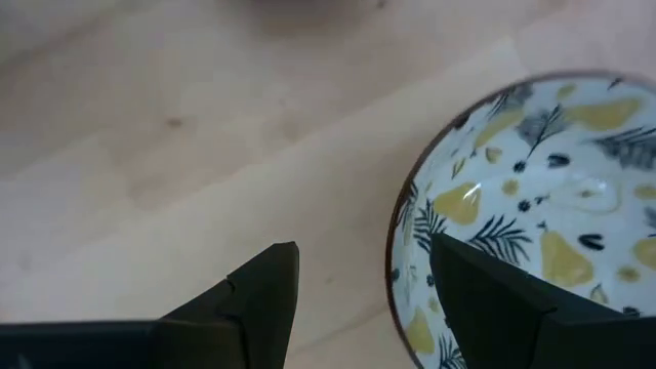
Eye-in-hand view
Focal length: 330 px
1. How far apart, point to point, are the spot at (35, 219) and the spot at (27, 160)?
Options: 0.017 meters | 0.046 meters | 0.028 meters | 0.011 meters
0.028 meters
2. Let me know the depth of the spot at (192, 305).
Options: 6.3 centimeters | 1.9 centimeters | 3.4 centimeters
6.3 centimeters
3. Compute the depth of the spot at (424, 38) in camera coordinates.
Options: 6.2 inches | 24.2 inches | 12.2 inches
6.2 inches
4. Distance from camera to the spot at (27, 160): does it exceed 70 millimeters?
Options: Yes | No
Yes
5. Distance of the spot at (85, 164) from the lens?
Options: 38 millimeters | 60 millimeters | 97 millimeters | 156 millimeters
156 millimeters
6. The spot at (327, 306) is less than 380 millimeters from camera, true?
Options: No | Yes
Yes
